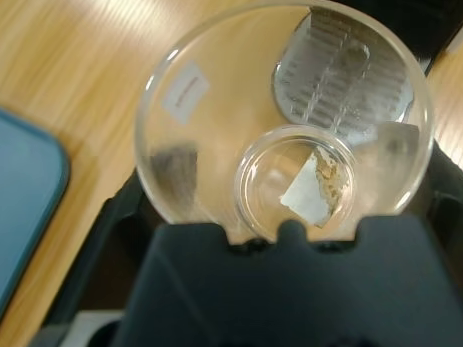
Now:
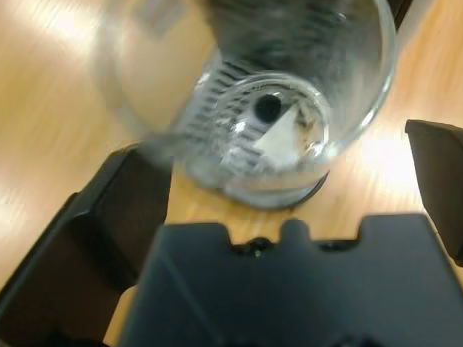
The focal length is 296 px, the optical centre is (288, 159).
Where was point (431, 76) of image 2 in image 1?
out of view
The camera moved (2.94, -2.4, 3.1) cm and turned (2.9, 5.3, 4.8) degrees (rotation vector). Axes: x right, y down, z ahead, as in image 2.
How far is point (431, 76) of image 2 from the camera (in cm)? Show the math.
Match in image 1: out of view, so can't triangulate
Estimated depth ≈ 19.0 cm
